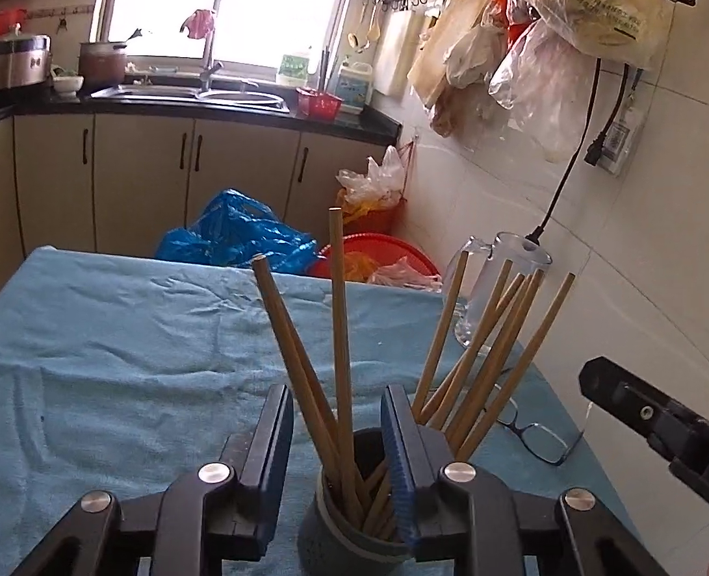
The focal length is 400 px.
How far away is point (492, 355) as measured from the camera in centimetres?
21.1

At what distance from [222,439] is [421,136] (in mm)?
1120

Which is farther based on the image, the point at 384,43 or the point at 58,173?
the point at 384,43

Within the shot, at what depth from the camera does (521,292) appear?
215mm

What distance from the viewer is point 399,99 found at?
4.492 ft

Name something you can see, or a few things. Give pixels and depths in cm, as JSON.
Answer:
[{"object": "grey utensil cup", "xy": [351, 536], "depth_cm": 17.7}, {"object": "blue towel", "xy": [95, 354], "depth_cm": 32.5}]

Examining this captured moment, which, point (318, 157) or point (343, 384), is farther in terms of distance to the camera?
point (318, 157)

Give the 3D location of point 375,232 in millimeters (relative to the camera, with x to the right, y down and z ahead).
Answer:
(67, -179, 1273)

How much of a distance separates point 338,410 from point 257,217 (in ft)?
2.461

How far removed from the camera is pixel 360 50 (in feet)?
4.949

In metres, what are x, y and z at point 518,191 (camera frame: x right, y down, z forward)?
(0.339, -0.200, 0.761)

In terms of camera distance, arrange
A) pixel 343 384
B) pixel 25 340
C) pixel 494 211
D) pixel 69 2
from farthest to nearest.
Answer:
pixel 69 2 > pixel 494 211 > pixel 25 340 > pixel 343 384

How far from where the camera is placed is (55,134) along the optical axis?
1025 millimetres

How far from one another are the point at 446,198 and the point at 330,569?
38.06 inches

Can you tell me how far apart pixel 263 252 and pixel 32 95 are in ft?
4.038

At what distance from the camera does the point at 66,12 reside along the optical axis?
3.667 feet

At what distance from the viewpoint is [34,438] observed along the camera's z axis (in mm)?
229

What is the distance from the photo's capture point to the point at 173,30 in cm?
143.1
